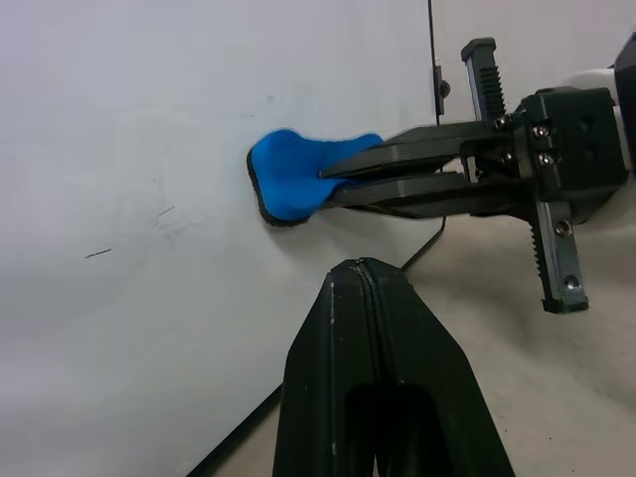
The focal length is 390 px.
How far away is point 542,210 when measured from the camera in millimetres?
148

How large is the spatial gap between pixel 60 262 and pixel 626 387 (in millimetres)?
214

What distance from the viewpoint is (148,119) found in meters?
0.112

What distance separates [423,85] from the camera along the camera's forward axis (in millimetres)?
252

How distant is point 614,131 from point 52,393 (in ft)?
0.611

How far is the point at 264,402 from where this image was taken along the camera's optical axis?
5.92 inches

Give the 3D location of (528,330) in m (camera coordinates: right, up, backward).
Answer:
(0.108, -0.047, -0.201)

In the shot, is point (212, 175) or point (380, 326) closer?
point (380, 326)

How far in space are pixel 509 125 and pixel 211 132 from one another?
0.110 metres

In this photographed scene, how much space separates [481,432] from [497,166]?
0.402ft

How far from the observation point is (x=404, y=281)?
0.261ft

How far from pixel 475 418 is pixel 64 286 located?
0.096m

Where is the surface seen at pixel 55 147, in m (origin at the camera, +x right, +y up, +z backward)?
(-0.064, 0.023, -0.094)

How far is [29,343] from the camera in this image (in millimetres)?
91

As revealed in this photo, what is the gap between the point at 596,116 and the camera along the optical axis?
0.438 ft

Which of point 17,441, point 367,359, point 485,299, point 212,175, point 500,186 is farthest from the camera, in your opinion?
point 485,299

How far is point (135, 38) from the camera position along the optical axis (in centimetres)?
10.8

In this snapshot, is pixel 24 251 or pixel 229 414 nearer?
pixel 24 251

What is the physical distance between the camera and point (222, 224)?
0.133 metres

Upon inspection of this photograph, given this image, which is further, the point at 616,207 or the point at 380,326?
the point at 616,207

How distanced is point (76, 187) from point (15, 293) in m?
0.029

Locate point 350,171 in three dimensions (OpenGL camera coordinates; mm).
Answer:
(12, 26, -150)

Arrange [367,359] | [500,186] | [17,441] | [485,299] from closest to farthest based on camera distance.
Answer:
1. [367,359]
2. [17,441]
3. [500,186]
4. [485,299]
